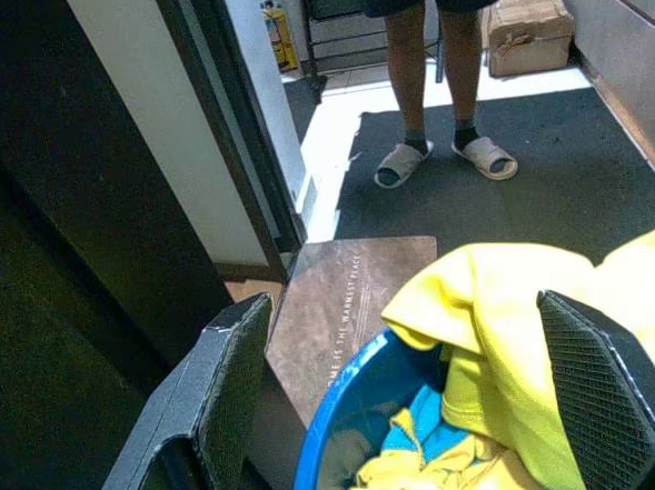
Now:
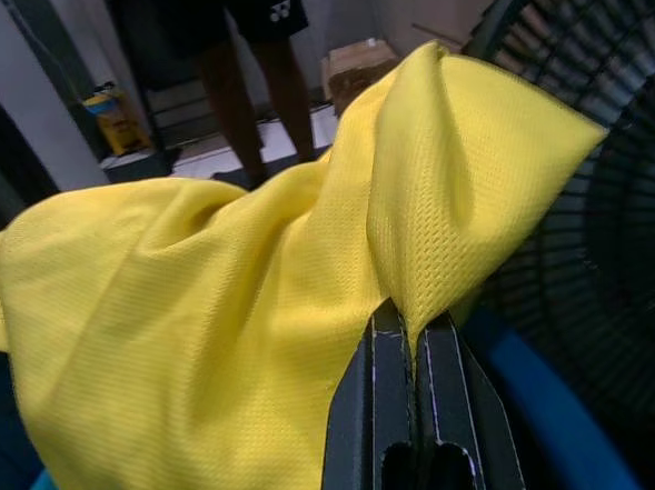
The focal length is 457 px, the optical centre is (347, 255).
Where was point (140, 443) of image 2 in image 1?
hidden
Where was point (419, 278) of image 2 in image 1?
out of view
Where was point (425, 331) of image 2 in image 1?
on the gripper
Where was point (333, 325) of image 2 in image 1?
out of view
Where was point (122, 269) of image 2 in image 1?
hidden
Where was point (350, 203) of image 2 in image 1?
out of view
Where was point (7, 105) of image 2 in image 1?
[240, 56]
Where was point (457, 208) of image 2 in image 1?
out of view
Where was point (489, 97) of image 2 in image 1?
out of view
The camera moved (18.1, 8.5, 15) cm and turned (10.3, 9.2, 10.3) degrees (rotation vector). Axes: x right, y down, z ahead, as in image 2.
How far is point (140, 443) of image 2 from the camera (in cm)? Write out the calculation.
In image 1: hidden, so can't triangulate
Depth ≈ 11.8 cm
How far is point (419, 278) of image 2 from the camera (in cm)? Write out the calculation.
In image 1: out of view, so can't triangulate
Depth ≈ 9.0 cm
